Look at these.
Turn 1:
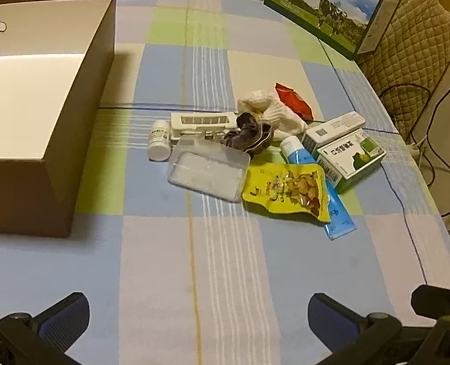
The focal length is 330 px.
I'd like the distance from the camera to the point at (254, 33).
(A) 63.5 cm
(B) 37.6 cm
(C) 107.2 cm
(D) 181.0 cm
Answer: A
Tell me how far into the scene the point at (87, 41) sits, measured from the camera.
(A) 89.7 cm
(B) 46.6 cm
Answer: B
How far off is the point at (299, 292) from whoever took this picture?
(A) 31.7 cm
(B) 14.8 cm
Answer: A
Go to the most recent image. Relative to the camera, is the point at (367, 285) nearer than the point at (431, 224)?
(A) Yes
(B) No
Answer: A
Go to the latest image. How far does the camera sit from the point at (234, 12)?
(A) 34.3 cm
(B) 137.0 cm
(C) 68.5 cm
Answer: C
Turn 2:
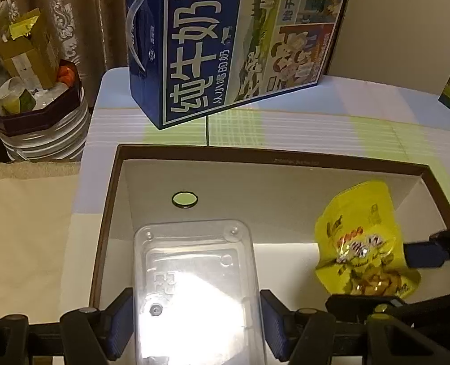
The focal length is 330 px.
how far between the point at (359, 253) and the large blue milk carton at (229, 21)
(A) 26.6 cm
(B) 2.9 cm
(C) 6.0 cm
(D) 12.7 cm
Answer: A
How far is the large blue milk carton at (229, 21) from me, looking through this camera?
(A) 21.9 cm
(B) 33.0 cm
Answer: B
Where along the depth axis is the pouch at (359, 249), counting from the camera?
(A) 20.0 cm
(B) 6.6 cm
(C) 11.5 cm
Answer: A
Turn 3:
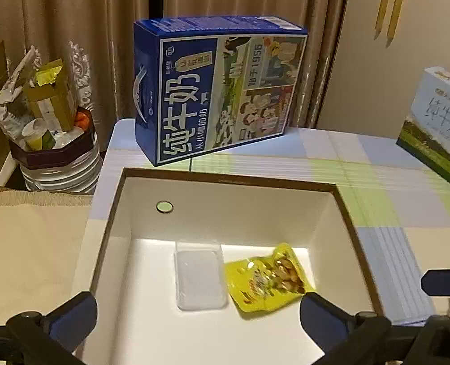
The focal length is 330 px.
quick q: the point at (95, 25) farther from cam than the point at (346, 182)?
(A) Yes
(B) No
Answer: A
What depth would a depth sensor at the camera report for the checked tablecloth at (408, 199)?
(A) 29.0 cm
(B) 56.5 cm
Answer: B
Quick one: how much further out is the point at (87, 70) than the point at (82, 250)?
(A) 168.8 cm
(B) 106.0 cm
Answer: B
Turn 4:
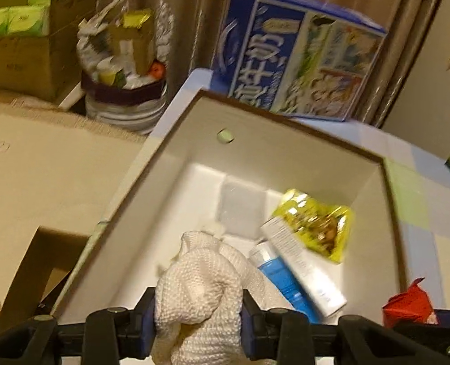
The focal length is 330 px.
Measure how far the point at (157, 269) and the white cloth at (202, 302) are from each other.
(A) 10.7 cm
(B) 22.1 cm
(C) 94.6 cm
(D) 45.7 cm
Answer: B
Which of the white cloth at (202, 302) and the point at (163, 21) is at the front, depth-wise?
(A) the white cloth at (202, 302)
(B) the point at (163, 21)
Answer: A
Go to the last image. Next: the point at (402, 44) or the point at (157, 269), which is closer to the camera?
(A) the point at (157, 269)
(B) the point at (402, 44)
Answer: A
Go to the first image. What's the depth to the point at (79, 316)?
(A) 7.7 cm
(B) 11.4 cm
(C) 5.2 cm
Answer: B
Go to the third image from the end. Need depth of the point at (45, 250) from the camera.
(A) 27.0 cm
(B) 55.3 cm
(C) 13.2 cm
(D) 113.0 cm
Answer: B
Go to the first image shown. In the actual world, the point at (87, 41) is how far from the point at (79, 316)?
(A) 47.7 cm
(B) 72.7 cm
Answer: A
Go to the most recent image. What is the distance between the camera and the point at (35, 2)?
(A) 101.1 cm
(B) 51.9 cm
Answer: A
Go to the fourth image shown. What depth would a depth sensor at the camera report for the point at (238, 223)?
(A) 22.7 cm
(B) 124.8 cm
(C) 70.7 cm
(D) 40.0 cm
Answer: D
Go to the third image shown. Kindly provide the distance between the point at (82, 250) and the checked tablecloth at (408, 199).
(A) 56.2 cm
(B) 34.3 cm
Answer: A
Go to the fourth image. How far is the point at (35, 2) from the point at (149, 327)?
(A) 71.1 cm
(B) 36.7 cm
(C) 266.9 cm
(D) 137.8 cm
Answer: D
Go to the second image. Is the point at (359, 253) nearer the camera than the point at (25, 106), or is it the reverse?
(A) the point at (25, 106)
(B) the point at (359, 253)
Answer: B
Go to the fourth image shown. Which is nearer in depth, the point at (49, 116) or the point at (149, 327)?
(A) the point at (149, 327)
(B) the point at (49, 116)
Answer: A
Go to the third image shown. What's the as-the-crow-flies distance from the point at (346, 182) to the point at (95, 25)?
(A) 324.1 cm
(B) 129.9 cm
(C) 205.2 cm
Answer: B
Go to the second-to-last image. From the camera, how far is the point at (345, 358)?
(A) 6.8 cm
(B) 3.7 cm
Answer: A
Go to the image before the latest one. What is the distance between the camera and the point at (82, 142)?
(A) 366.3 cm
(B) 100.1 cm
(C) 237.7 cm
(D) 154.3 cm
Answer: B
